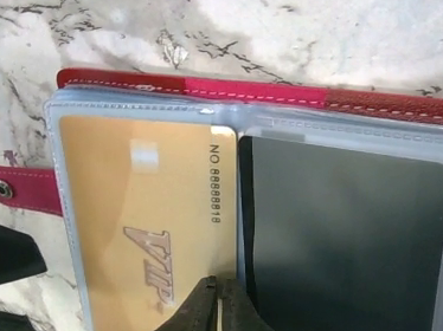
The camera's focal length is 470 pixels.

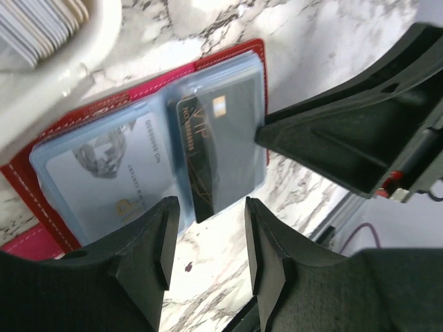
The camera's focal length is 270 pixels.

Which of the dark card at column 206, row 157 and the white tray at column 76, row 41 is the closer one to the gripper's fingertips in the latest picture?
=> the dark card
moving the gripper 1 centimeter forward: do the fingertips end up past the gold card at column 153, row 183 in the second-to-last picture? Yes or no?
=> no
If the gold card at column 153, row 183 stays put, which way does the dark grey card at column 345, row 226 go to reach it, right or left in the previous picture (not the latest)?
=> left
